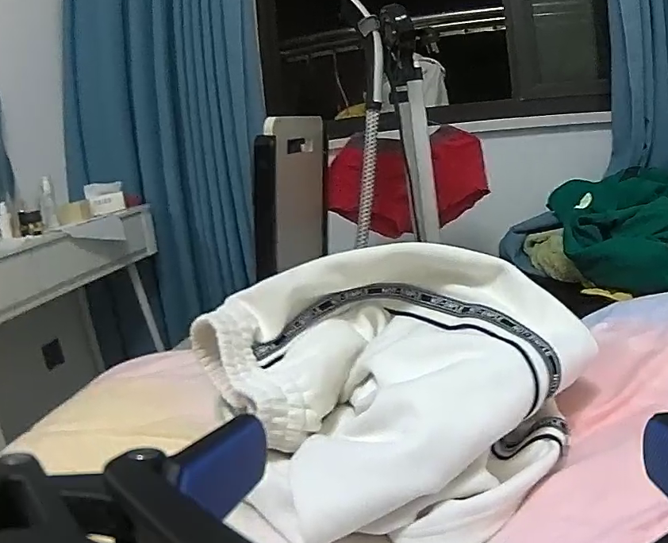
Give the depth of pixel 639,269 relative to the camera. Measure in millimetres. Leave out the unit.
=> 1210
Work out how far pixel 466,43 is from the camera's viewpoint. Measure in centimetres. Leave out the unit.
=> 199.8
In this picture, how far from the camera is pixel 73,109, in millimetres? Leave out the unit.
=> 2219
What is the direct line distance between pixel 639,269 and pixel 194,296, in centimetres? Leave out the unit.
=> 155.8
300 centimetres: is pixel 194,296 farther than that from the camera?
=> No.
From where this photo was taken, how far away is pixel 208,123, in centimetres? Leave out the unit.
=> 205.1
